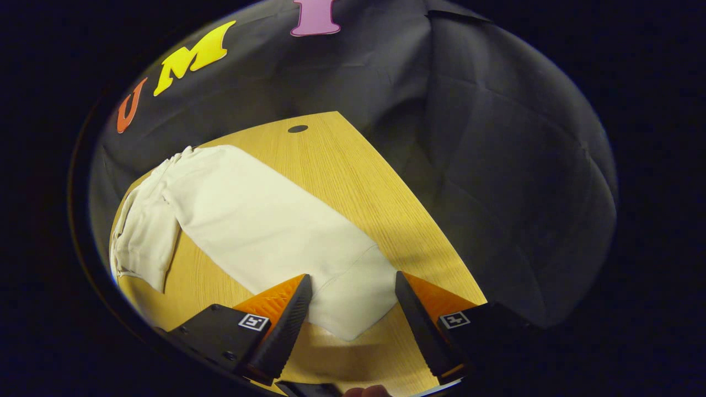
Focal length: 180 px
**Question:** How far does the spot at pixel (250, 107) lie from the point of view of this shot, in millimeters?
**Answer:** about 428 millimeters

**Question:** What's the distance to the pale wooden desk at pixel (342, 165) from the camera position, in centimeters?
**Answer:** about 26.0 centimeters

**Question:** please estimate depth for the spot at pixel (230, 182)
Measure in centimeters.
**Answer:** about 23.2 centimeters

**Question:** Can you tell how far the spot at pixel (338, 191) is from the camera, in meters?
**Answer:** about 0.217 meters

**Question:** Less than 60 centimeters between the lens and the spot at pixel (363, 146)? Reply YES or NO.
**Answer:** YES

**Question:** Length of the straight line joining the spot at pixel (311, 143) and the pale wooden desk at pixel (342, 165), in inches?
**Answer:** about 4.6 inches

